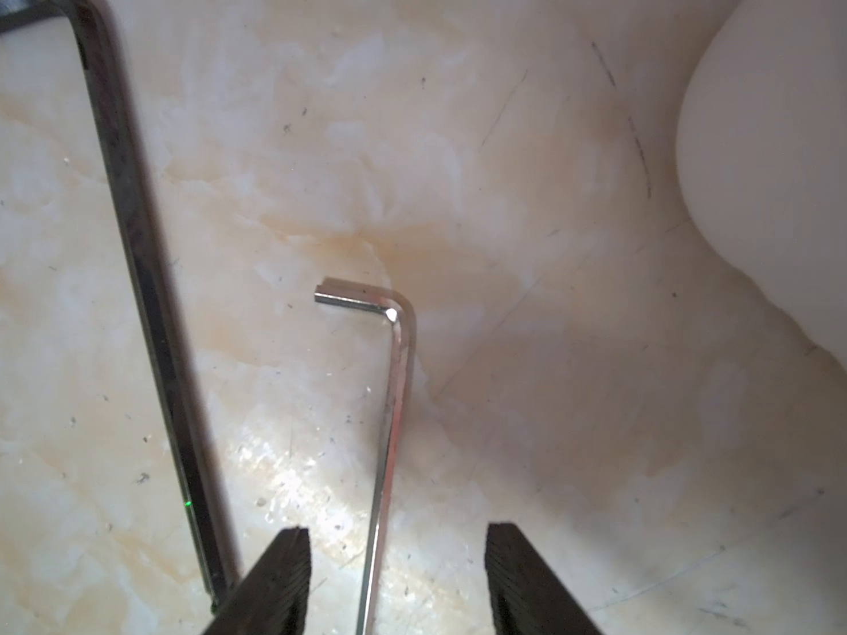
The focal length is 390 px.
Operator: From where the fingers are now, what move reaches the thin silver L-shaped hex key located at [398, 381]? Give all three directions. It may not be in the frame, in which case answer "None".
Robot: Go 0.1cm right, 2.1cm up and 4.4cm forward.
